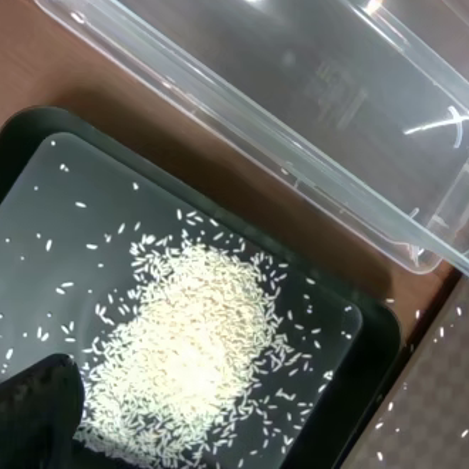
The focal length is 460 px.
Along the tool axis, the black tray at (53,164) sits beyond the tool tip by 191 millimetres.
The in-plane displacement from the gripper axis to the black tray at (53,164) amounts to 134 millimetres to the left and 23 millimetres down.
